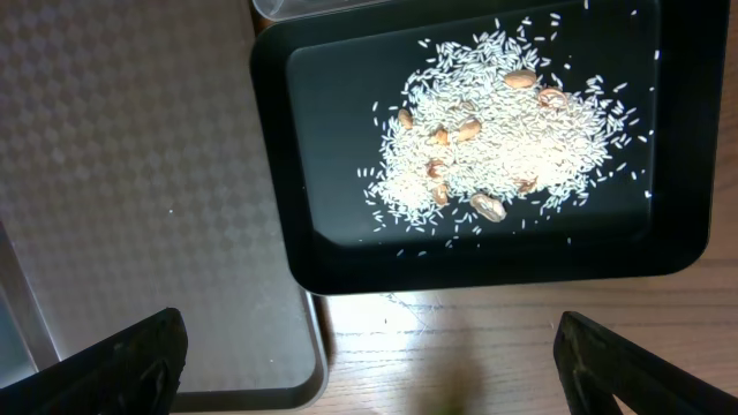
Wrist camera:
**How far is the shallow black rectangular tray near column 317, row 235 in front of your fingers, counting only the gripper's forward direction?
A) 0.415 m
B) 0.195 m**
B)

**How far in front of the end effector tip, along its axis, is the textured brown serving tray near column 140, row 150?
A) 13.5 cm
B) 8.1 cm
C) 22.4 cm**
C)

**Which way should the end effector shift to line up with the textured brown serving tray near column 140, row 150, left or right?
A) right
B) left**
B)

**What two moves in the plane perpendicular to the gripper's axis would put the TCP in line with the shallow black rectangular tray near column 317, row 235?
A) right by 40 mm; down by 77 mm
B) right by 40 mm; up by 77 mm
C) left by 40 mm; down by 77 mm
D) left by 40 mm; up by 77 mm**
C)

